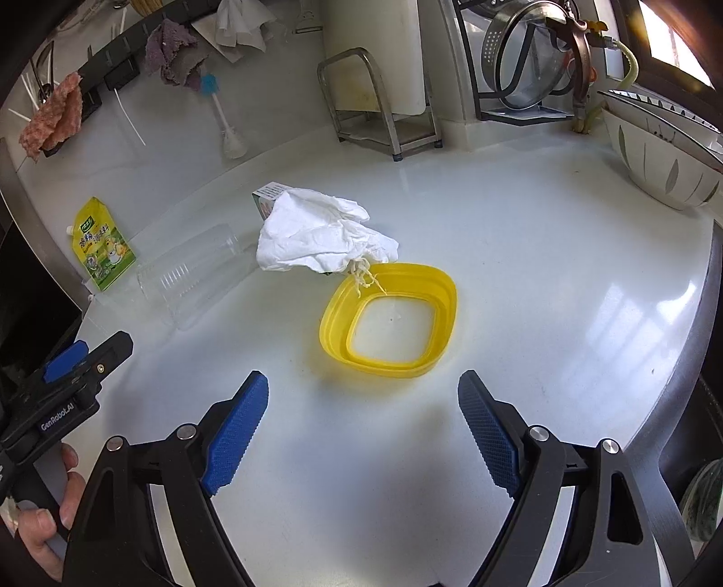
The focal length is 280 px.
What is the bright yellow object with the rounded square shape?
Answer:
It is a shallow plastic container or lid with a clear or whitish middle.
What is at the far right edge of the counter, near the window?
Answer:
It is a stack of white bowls with a leaf-like pattern.
Give me the depth of the tissue at (316, 235). [millimeters]
Answer:
148 millimetres
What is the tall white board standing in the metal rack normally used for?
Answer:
Cutting food on
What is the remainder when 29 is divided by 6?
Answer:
The remainder is 5.
Please estimate how far the point at (190, 276) lies from the point at (268, 192). [millimeters]
Answer:
103 millimetres
